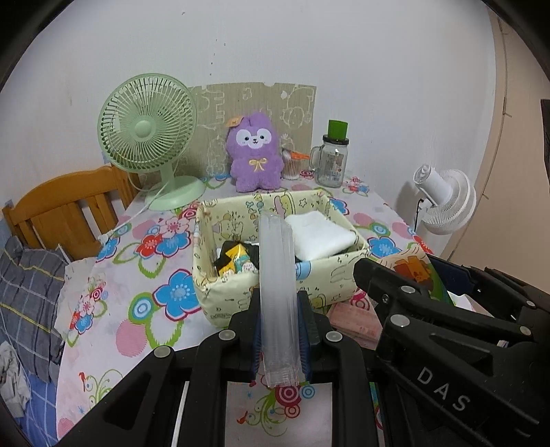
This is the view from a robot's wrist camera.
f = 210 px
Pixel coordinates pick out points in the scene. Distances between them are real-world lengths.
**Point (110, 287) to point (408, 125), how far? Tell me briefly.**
Looks like 1.008 m.

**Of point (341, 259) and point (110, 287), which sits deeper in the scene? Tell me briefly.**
Looks like point (110, 287).

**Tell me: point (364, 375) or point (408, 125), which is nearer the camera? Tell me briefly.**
Point (364, 375), I think.

